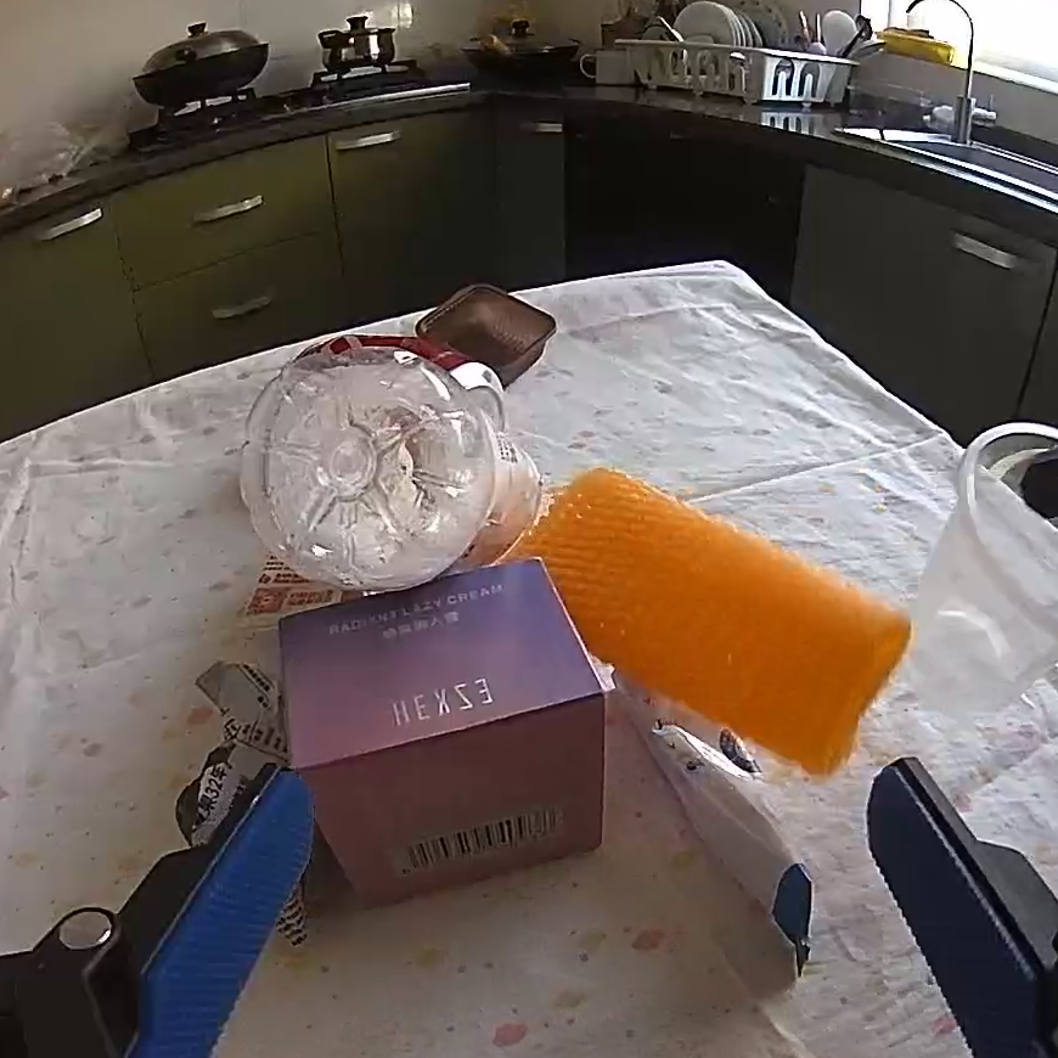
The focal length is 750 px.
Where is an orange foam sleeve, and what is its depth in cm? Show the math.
Pixel: (692, 605)
Edge pixels: (662, 694), (746, 531)
Size in the image = √((746 - 662)² + (694 - 531)²) = 183 px
True size ≈ 5.9 cm
Distance = focal length × true size / size in the image = 750 × 5.9 / 183 = 24.2 cm
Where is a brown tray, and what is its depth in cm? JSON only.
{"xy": [489, 325], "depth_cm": 44.4}
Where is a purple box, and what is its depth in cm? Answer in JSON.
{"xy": [449, 748], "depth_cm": 17.0}
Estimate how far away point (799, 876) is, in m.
0.179
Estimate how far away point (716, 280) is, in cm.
53.3
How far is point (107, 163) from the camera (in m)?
1.183
